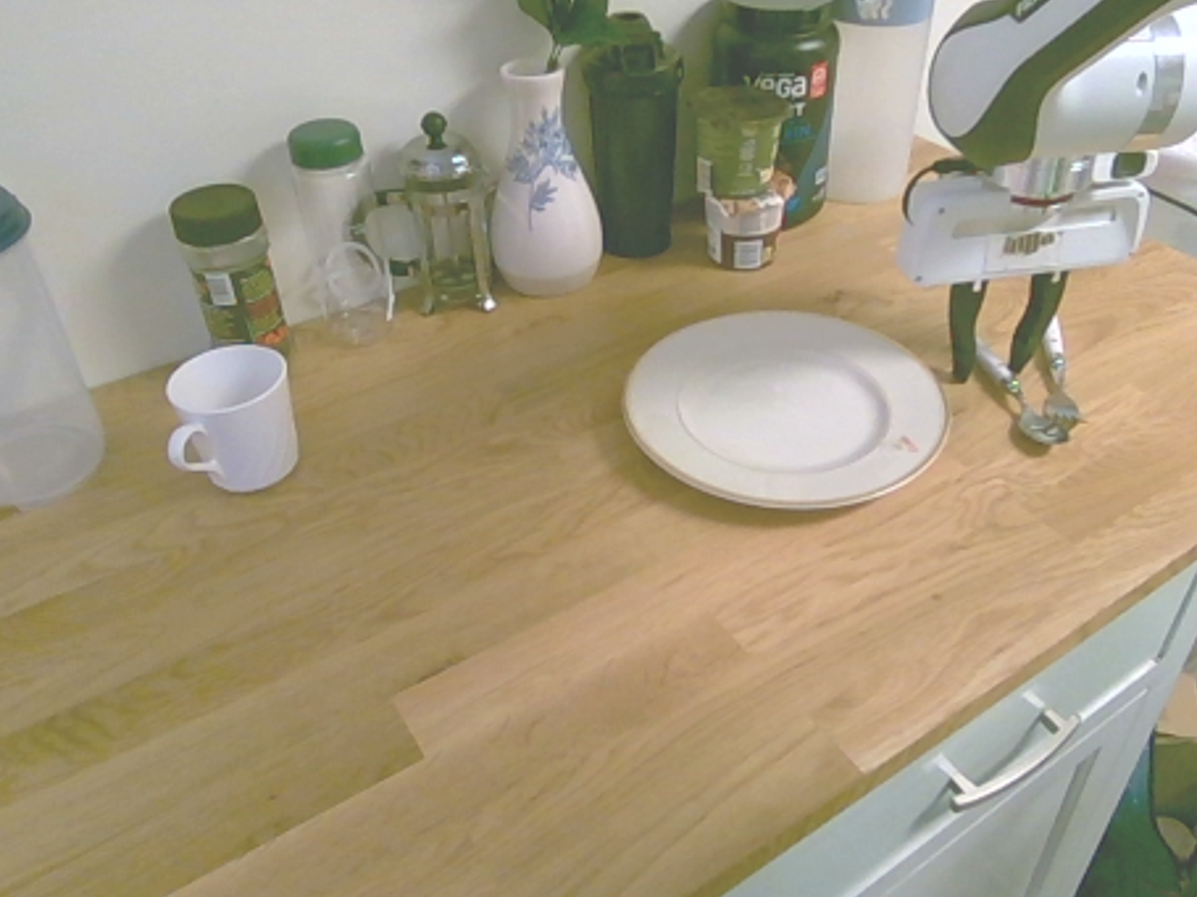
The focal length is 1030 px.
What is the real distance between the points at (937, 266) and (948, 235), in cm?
2.6
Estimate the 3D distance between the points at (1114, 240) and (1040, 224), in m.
0.069
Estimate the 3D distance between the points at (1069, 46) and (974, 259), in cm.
26.2
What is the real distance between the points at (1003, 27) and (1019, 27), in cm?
1.4
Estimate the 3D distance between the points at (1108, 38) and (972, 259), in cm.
27.3
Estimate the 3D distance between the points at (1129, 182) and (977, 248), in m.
0.122
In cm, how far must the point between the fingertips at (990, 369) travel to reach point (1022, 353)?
2.9
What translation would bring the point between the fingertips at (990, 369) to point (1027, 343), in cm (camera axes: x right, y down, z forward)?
2.6, -2.2, -1.4
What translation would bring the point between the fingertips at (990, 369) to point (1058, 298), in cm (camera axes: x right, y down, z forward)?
4.2, -5.7, -3.9
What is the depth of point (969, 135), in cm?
63.4
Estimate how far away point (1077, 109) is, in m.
0.618
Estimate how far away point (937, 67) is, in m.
0.648
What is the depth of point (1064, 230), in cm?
80.2
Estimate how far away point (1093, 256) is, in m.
0.821
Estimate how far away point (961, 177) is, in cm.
77.5
